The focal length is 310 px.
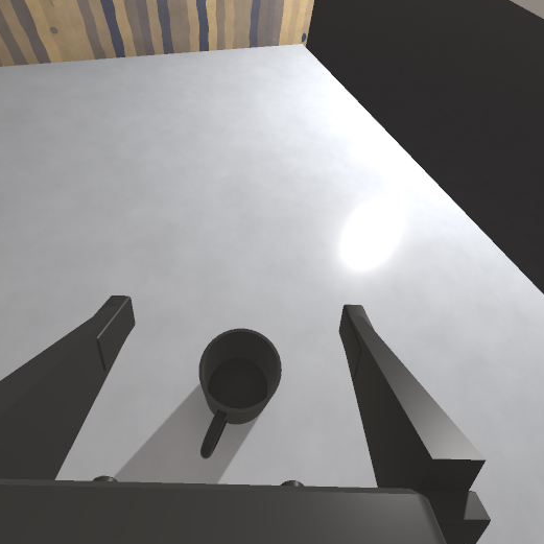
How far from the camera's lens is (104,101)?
1.947ft

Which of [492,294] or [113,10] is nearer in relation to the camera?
[492,294]

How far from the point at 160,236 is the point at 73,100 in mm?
376

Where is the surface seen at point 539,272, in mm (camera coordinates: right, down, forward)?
(1202, -1, 1393)

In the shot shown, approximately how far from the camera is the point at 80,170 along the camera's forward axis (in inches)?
19.45

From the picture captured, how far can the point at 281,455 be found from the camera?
324 millimetres

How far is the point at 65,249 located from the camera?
0.417 m

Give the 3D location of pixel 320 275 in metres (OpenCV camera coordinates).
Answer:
(0.069, 0.004, 0.446)

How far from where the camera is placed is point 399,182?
575 mm

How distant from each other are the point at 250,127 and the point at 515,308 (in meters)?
0.546

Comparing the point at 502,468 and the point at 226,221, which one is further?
the point at 226,221

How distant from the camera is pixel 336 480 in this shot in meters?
0.318

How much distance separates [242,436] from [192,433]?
52 millimetres

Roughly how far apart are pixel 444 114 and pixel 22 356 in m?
2.458

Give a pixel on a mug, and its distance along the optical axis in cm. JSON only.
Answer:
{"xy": [237, 380], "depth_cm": 35.3}

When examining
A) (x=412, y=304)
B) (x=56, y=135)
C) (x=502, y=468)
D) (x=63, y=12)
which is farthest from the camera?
(x=63, y=12)

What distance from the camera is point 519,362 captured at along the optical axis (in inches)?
16.23

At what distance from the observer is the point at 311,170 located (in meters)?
0.562
